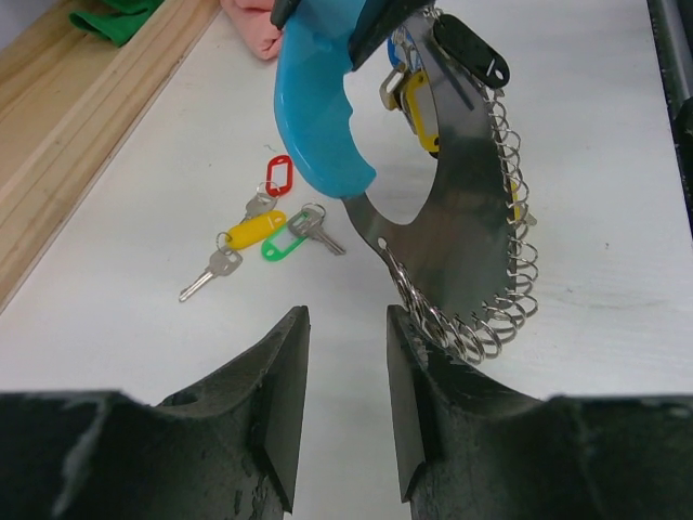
Which direction word would guide someone correctly about where the yellow tag at (417,91) is relative to the yellow-tagged key at (258,228), right or left? right
If you cropped inward from the right edge of this photo, which would be cut off first, the silver key at (222,264) or the yellow tag at (417,91)? the yellow tag
If the two objects were slid sideways until they lined up along the camera's line of sight, which would be blocked from view, the yellow-tagged key at (258,228) or the yellow tag at (417,91)? the yellow-tagged key
